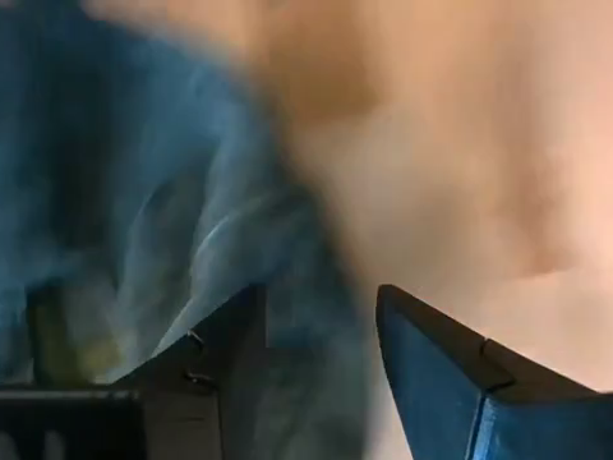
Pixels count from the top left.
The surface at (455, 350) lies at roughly 7 centimeters from the camera.
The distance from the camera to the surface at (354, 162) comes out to 15 centimeters.
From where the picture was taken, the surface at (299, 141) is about 15 centimeters away.
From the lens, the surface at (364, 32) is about 15 centimeters away.
